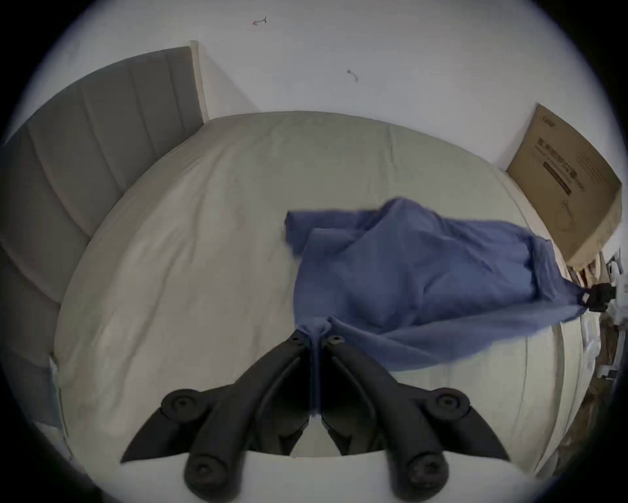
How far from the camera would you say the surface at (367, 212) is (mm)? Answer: approx. 238 millimetres
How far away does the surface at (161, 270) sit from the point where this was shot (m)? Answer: approx. 0.175 metres
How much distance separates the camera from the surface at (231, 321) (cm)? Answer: approx. 15.2 centimetres
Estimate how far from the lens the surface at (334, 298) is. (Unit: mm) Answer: approx. 162 millimetres
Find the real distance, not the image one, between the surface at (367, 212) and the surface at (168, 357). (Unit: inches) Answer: approx. 11.2 inches
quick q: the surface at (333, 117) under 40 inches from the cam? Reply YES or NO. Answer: YES
